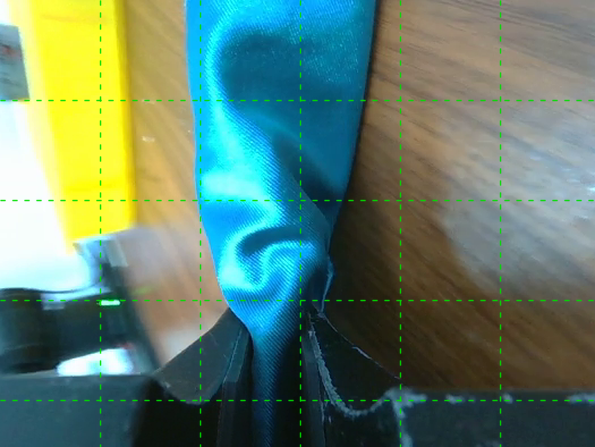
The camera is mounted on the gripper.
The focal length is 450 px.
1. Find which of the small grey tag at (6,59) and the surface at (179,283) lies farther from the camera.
The small grey tag at (6,59) lies farther out.
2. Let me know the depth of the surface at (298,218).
The surface at (298,218) sits about 11.0 centimeters away.
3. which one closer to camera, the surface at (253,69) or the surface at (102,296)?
The surface at (253,69), by the look of it.
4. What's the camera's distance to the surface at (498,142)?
Maybe 9.5 centimeters.
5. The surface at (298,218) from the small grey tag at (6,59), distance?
My estimate is 41.9 centimeters.
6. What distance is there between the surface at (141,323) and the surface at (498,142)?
Around 44.4 centimeters.
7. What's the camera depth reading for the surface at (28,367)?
The camera is 39.1 centimeters from the surface at (28,367).
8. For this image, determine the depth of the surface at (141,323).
It's 46.7 centimeters away.
